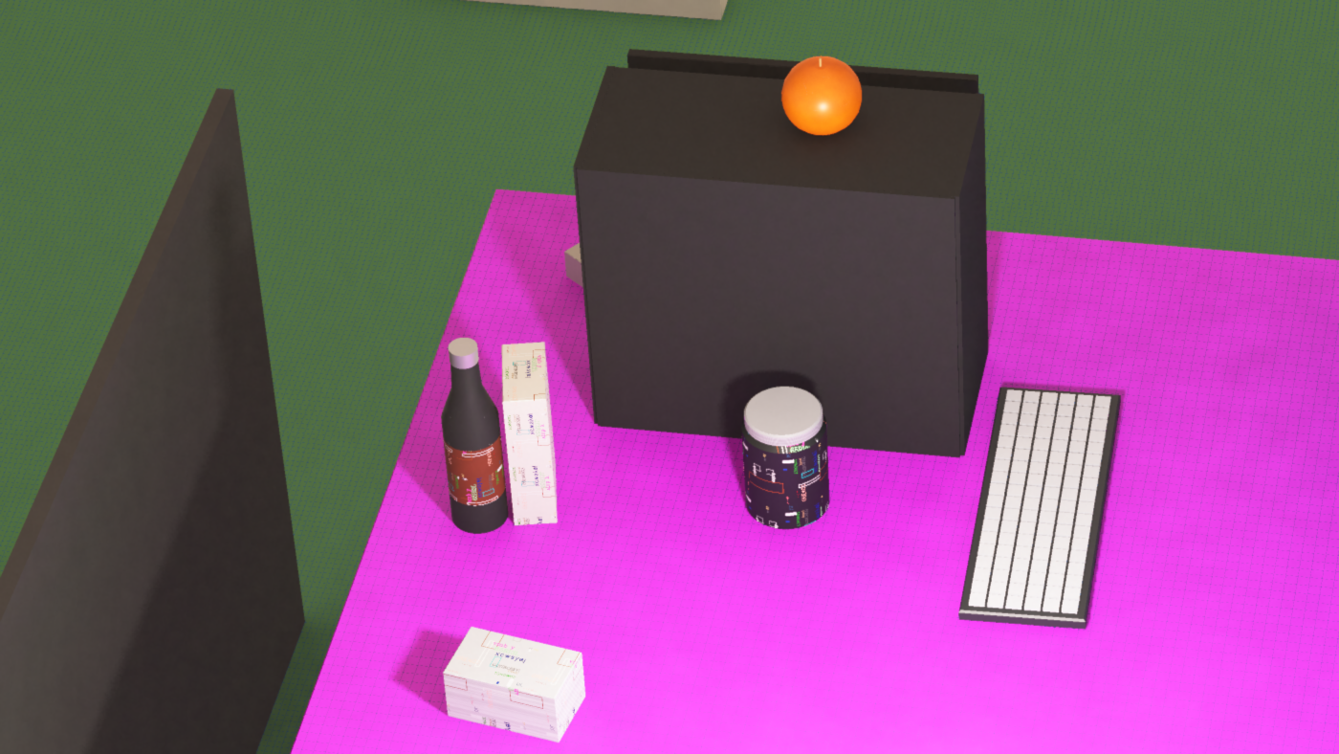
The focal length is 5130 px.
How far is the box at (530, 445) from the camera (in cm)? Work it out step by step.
True size ≈ 19.3 cm
Opposite edges: (521, 344), (537, 523)
Apparent size = √((537 − 521)² + (523 − 344)²) = 180 px
Distance = focal length × true size / apparent size = 5130 × 19.3 / 180 = 550.0 cm
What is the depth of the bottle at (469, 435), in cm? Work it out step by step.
True size ≈ 5.8 cm
Opposite edges: (443, 438), (499, 433)
Apparent size = √((499 − 443)² + (438 − 433)²) = 56 px
Distance = focal length × true size / apparent size = 5130 × 5.8 / 56 = 531.3 cm
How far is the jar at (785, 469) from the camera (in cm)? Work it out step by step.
True size ≈ 14.9 cm
Opposite edges: (782, 386), (788, 528)
Apparent size = √((788 − 782)² + (528 − 386)²) = 142 px
Distance = focal length × true size / apparent size = 5130 × 14.9 / 142 = 538.3 cm
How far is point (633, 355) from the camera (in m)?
5.439
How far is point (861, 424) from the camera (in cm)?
544.0
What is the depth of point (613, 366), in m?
5.455
